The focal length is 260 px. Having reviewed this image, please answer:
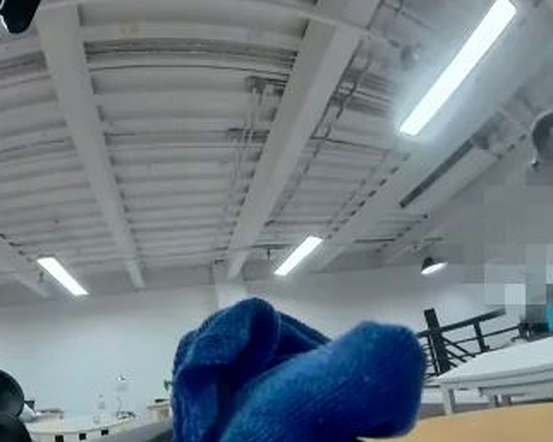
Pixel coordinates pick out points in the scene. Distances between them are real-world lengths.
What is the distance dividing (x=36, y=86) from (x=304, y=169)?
2.484m

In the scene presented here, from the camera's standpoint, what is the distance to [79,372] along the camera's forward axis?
8.254 feet

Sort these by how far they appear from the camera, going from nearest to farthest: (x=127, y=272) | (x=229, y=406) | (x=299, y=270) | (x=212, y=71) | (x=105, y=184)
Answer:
(x=229, y=406), (x=212, y=71), (x=105, y=184), (x=127, y=272), (x=299, y=270)

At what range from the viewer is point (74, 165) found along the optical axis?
1.934 metres

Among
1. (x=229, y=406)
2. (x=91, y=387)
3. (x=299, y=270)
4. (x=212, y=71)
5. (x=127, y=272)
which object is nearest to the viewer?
(x=229, y=406)

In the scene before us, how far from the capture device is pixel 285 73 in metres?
1.913

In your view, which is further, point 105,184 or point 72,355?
point 72,355

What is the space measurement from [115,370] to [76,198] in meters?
2.389

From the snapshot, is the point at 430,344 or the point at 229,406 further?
the point at 430,344

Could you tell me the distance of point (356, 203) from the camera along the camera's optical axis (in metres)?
3.741

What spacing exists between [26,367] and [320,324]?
463.6 cm

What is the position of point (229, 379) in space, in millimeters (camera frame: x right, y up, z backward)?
(-14, -49, -70)

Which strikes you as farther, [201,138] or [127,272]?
[127,272]

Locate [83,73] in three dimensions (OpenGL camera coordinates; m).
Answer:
(-1.132, 1.003, -1.313)

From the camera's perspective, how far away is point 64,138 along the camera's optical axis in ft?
5.569

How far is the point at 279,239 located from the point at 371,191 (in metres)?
1.502

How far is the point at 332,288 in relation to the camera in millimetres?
4432

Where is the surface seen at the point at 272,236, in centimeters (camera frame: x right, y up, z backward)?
(-6.1, -22.5, -392.1)

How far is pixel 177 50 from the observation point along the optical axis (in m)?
1.536

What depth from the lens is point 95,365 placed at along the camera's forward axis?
265.5 cm

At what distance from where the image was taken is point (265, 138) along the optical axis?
2400 mm

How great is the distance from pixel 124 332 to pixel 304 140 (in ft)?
11.089

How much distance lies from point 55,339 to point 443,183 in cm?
567.8
